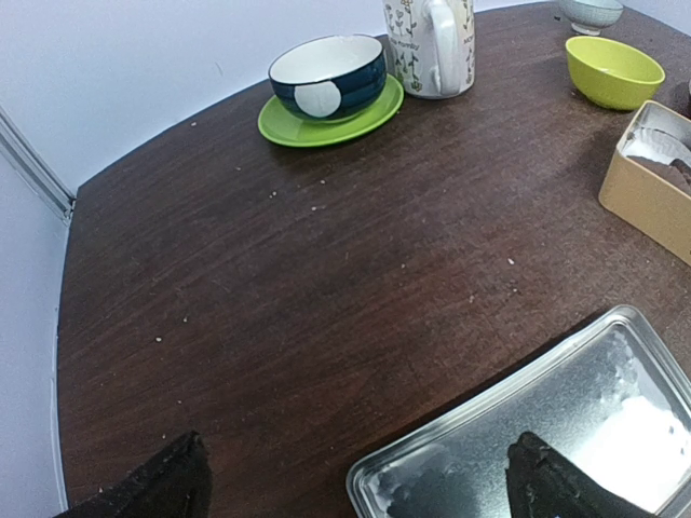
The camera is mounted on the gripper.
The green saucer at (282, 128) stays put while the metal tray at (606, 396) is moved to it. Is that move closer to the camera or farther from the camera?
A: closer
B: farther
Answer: B
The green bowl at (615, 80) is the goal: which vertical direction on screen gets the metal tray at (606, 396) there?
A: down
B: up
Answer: B
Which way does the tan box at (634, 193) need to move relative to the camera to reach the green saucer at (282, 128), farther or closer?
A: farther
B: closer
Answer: A
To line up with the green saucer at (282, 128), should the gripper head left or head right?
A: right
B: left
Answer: B
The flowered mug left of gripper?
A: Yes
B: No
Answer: B
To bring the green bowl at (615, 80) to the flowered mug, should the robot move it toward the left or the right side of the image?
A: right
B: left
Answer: B
